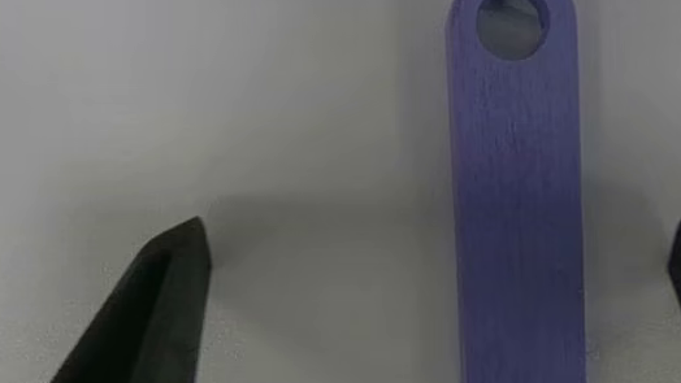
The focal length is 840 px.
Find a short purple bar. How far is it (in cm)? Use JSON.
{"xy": [520, 264], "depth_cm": 11.9}
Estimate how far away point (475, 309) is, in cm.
12.0
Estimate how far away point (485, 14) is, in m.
0.12
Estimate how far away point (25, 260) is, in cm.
12.8
